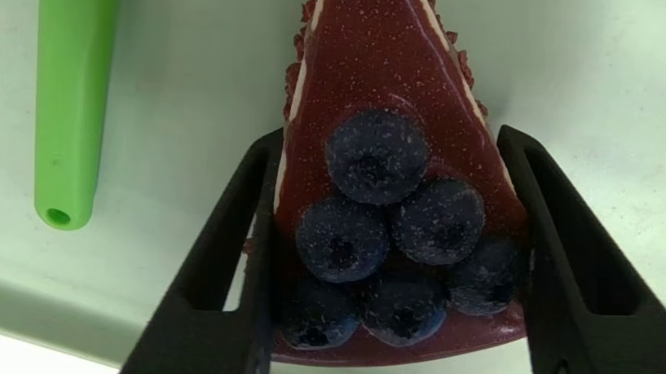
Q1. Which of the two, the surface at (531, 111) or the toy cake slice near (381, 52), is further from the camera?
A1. The surface at (531, 111).

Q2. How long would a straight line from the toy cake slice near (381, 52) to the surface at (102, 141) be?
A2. About 7.7 cm.

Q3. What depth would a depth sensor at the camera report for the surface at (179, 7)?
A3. About 11.7 cm.

